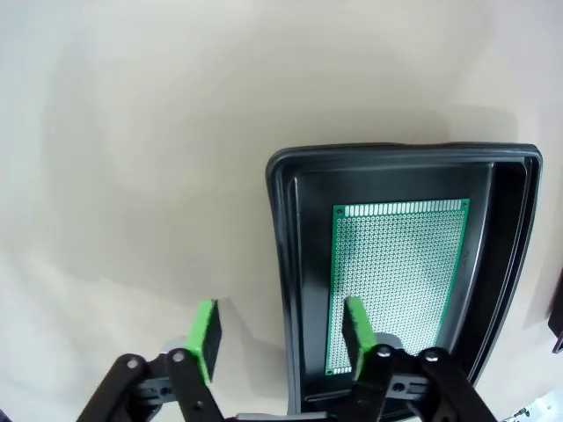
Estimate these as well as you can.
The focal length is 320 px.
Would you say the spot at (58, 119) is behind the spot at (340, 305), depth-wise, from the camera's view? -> no
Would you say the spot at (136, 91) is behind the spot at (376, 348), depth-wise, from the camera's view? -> yes
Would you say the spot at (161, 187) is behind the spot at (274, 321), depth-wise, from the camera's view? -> no
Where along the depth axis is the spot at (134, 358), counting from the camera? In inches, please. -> approx. 3.9 inches
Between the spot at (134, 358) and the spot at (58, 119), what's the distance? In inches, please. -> approx. 4.6 inches
